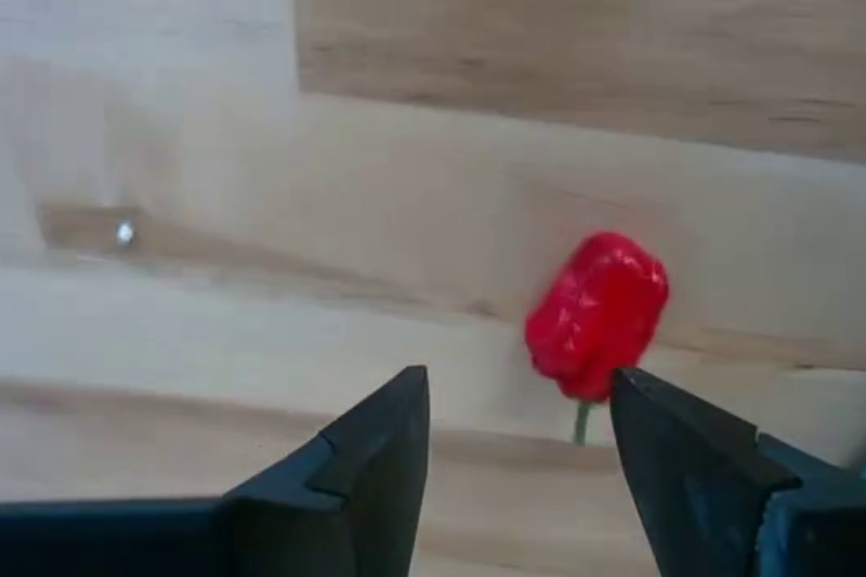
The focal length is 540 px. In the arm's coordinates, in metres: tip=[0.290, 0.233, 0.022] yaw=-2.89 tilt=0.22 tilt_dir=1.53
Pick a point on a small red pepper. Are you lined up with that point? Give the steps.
Small red pepper: at (594, 318)
Going straight down, the gripper lands at: (531, 328)
Error right in the picture: about 0.014 m
Error up in the picture: about 0.006 m
Picture right, in the arm's axes = (cos(yaw), sin(yaw)) = (cos(-2.89), sin(-2.89)) = (-0.969, -0.249)
Picture up, in the arm's axes = (-sin(yaw), cos(yaw)) = (0.249, -0.969)
Move = error right * picture right + error up * picture up = 0.014 * (-0.969, -0.249) + 0.006 * (0.249, -0.969) = (-0.012, -0.009) m
Goal = tip + move = (0.290, 0.233) + (-0.012, -0.009) = (0.278, 0.224) m
Length of the move = sqrt((-0.012)^2 + (-0.009)^2) = 0.015 m
Lined up (within 0.02 m)? 0.015 < 0.02, so yes
